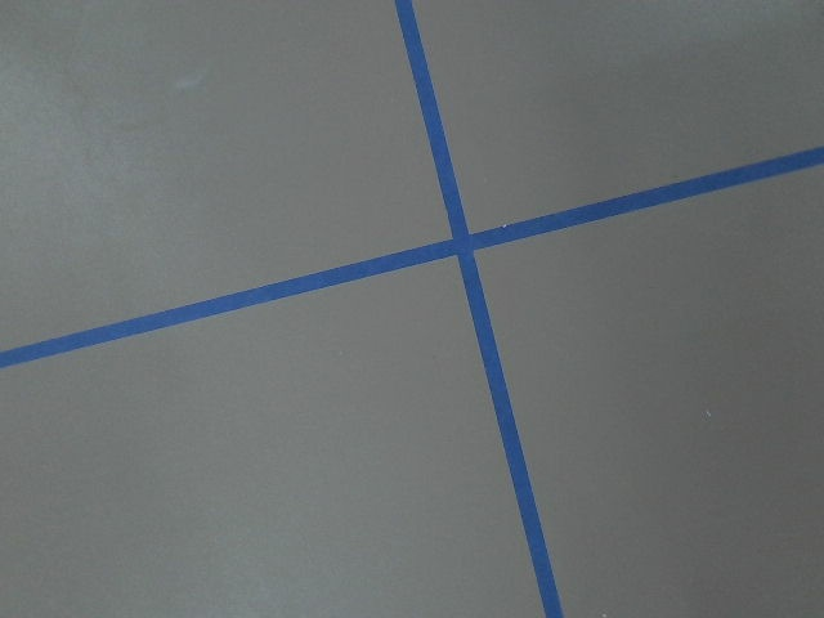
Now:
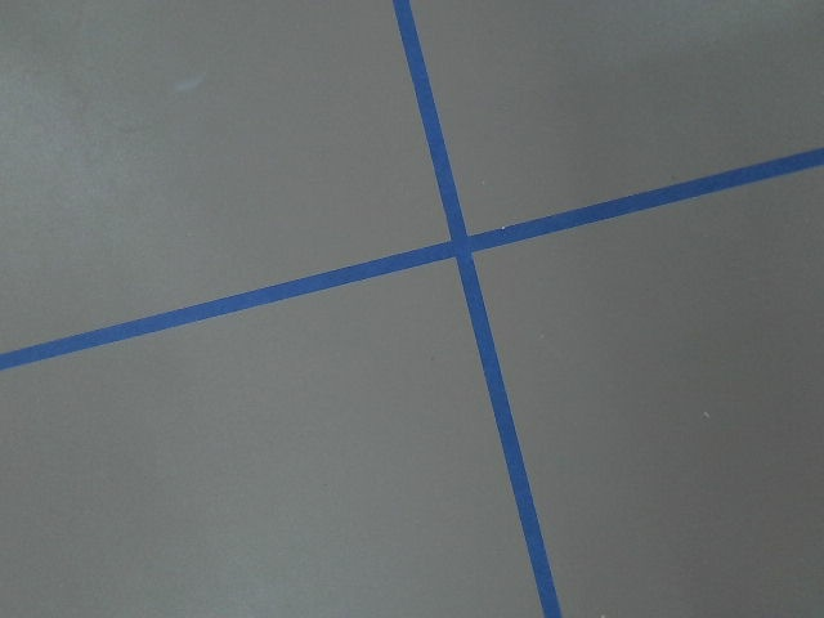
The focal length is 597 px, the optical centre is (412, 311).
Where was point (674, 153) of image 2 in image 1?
[675, 152]
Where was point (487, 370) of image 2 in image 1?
[488, 368]
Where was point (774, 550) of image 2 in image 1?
[775, 549]
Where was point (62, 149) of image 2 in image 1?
[62, 147]
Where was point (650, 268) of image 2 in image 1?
[652, 266]
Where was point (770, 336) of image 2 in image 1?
[771, 335]
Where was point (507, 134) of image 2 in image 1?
[509, 132]
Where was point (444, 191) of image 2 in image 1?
[445, 189]
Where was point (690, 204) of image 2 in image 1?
[692, 202]
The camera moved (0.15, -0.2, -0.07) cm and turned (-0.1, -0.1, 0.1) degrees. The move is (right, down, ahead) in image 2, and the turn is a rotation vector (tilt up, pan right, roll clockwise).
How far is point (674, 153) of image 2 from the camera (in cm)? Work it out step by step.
Match in image 1: (675, 152)
Lens distortion: small
With the camera's turn undone = (675, 152) rotated by (0.1, 0.1, -0.1) degrees = (676, 150)
Disparity in y = 150 - 153 = -3 px, too small to triangulate
Depth ~ 35.7 cm
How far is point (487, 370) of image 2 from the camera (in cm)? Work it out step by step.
Match in image 1: (488, 368)
Lens distortion: small
With the camera's turn undone = (488, 368) rotated by (0.1, 0.1, -0.1) degrees = (489, 367)
Disparity in y = 367 - 370 = -3 px, too small to triangulate
Depth ~ 36.3 cm
